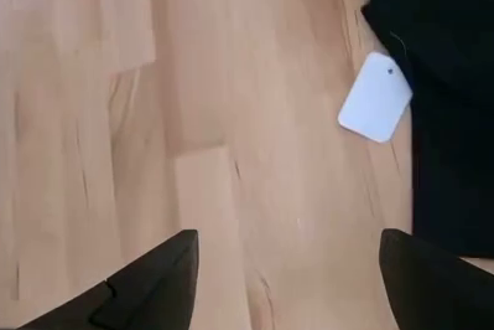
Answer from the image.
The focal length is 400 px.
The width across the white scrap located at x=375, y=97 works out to 0.036 m.
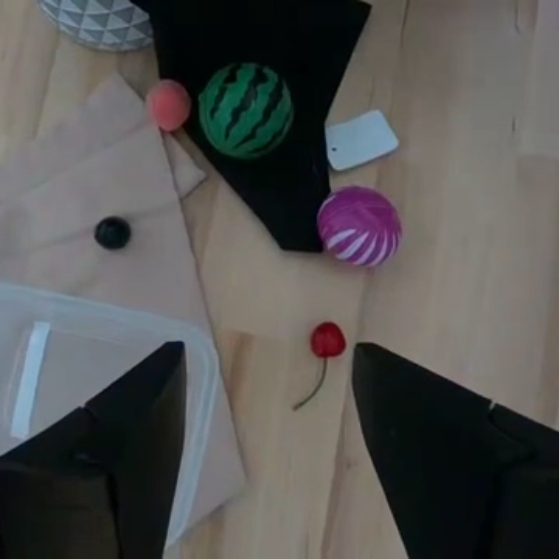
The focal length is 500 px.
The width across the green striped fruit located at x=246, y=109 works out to 0.061 m.
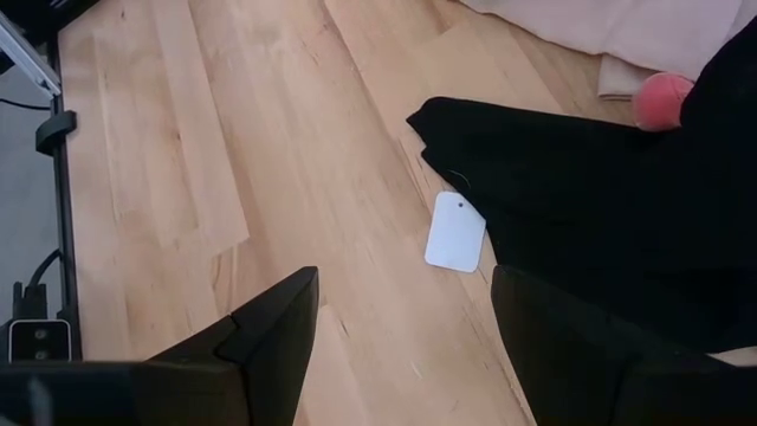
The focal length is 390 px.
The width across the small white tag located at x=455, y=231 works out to 0.036 m.
